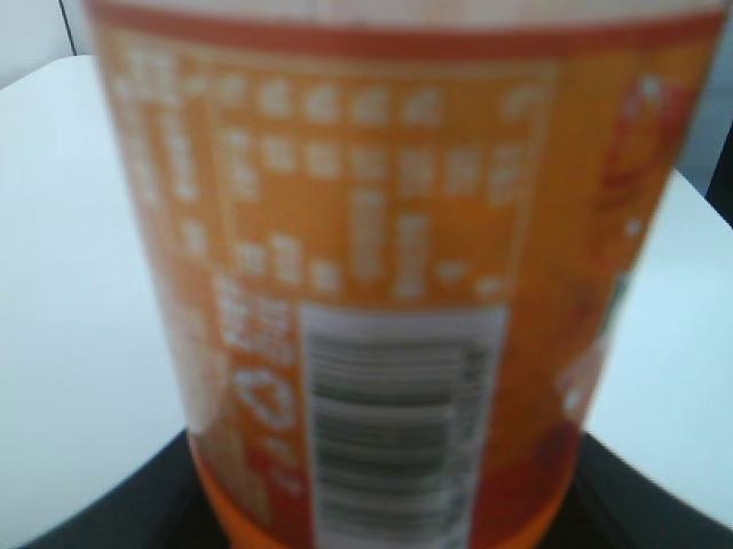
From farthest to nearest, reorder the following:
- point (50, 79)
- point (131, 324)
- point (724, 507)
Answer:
point (50, 79), point (131, 324), point (724, 507)

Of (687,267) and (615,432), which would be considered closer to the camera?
(615,432)

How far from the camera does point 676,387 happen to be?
0.724ft

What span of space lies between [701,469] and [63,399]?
22.9 cm

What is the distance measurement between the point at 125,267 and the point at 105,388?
8.2cm

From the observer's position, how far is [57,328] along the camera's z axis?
24.9 cm

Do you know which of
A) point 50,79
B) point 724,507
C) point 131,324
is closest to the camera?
point 724,507

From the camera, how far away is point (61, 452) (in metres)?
0.197

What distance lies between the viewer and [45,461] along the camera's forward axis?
19.4 cm

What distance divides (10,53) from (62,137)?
0.572 ft

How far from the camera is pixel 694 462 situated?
0.629ft

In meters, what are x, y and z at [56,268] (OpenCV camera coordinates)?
(-0.155, 0.006, 0.285)

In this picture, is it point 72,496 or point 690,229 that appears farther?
point 690,229

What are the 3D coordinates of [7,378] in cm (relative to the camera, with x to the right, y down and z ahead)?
(-14.2, 4.8, 22.5)

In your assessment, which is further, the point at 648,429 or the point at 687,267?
the point at 687,267

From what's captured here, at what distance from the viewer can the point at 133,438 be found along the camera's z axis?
203mm

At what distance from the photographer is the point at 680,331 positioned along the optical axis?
24.8 cm

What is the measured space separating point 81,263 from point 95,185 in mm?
82

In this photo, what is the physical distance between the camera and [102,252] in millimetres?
296

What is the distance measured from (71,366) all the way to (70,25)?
0.470m

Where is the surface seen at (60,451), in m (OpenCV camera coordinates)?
(-0.106, 0.068, 0.198)

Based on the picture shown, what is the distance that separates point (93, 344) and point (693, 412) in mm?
240

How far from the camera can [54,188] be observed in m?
0.348
